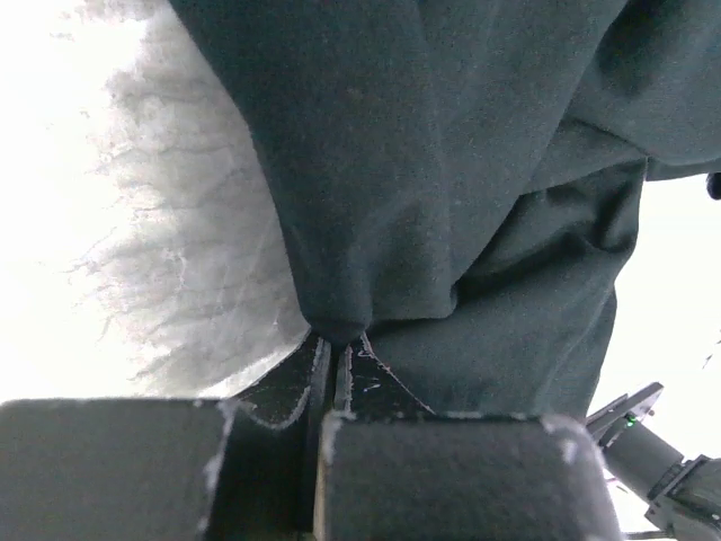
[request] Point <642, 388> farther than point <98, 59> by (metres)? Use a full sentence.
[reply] The extra depth of point <642, 388> over point <98, 59> is 0.403 m.
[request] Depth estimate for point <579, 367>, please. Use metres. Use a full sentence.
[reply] By my estimate, point <579, 367> is 0.242 m from the camera.
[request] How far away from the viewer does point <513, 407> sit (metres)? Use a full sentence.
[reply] Point <513, 407> sits 0.205 m from the camera.
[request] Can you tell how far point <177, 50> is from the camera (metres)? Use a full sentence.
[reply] The z-distance from the camera to point <177, 50> is 0.092 m.
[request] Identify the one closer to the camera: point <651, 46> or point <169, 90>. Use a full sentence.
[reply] Of point <651, 46> and point <169, 90>, the camera is closer to point <169, 90>.
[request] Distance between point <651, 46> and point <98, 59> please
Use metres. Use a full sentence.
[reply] A straight line from point <651, 46> to point <98, 59> would be 0.156 m long.
